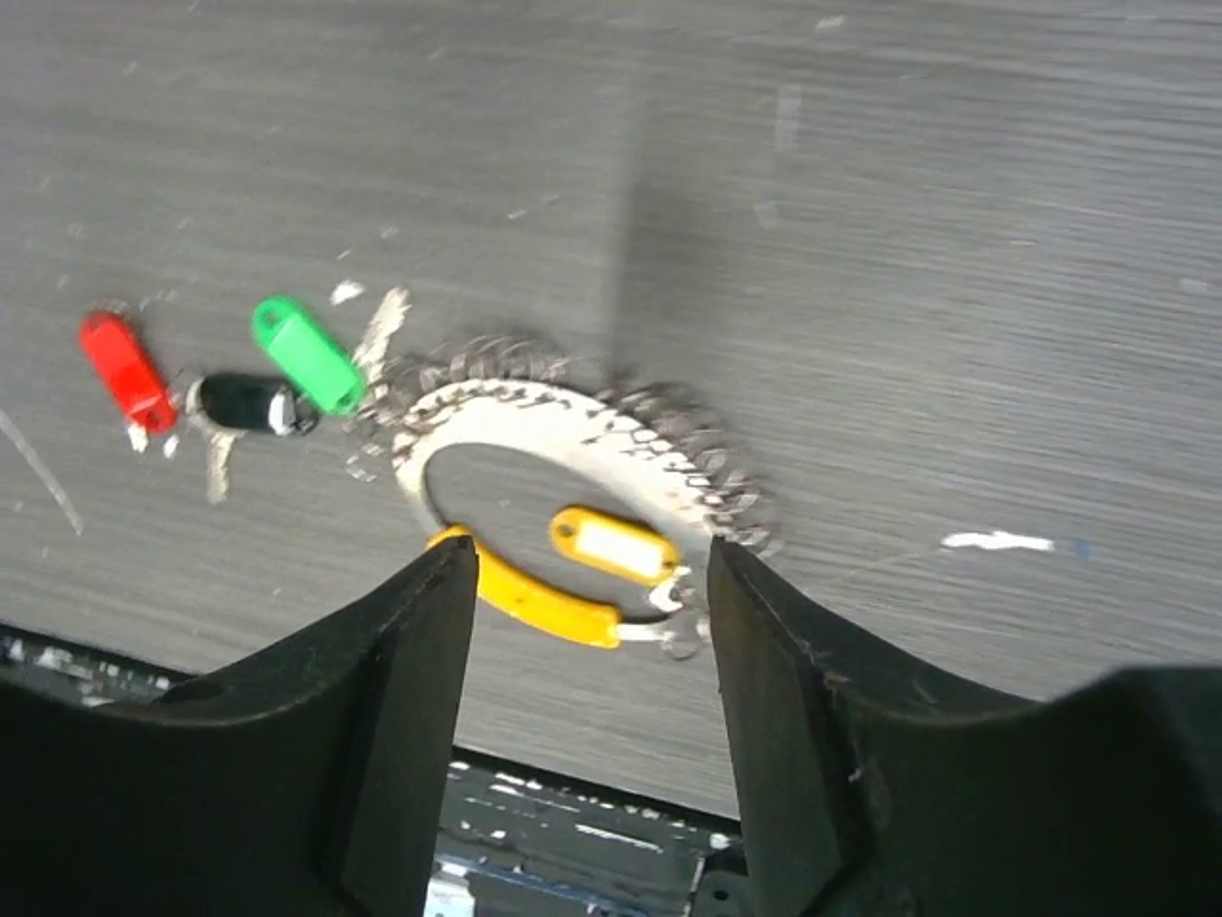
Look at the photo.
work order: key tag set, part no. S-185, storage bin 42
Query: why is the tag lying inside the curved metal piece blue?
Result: it isn't blue, the tag inside the curved metal piece is yellow.
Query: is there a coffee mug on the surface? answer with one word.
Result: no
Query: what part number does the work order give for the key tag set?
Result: part no. S-185
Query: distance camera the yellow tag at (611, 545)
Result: 269 millimeters
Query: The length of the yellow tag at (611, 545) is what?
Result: 50 millimeters
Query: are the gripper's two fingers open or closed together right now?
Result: they're open, with a gap between them.
